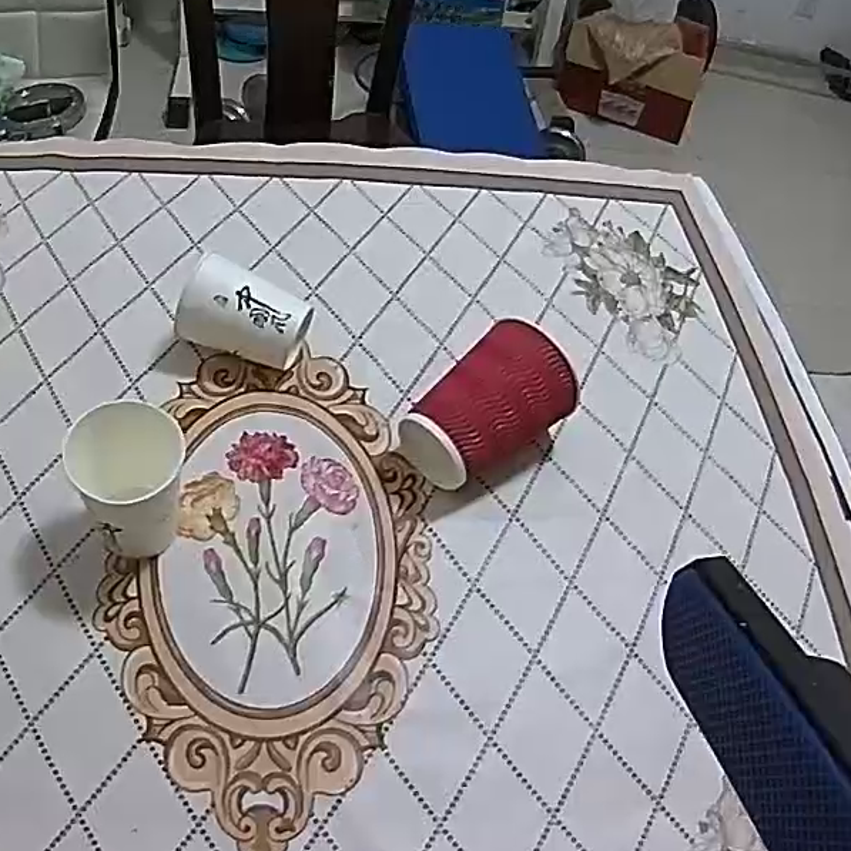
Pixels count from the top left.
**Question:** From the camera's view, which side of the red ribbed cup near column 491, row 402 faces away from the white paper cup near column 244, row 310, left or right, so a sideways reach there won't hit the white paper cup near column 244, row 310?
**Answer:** Right.

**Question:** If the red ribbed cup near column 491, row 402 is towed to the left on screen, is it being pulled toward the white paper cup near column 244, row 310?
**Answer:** Yes.

